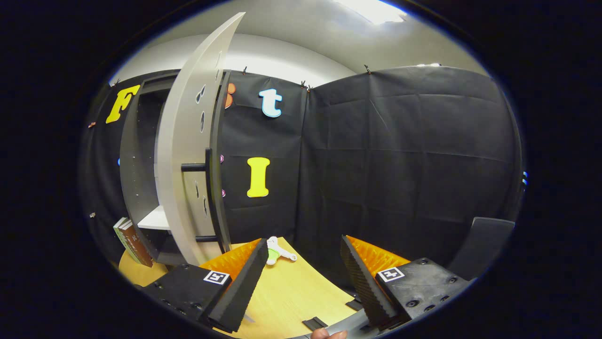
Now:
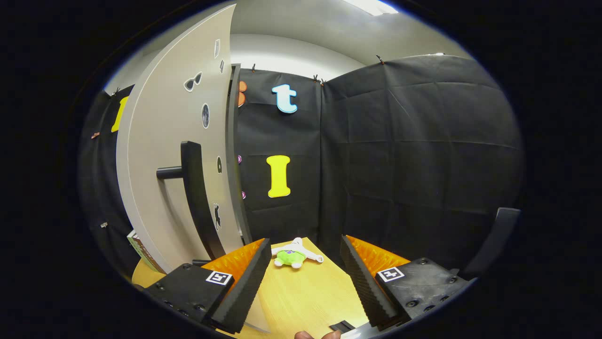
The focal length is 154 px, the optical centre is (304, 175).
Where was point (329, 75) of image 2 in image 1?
[317, 81]
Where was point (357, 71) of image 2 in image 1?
[344, 79]
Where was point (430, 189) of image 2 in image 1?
[402, 196]
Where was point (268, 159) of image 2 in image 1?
[249, 160]
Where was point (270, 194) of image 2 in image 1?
[249, 193]
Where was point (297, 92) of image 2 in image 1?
[283, 97]
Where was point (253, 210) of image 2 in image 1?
[232, 208]
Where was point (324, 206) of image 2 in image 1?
[300, 209]
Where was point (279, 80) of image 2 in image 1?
[267, 84]
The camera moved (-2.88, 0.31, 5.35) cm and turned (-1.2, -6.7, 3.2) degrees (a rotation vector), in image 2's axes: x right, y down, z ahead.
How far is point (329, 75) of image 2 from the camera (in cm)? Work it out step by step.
Match in image 1: (317, 81)
Lens distortion: too large to triangulate
Depth ~ 133.5 cm
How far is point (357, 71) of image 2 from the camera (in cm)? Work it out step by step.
Match in image 1: (344, 79)
Lens distortion: too large to triangulate
Depth ~ 84.3 cm
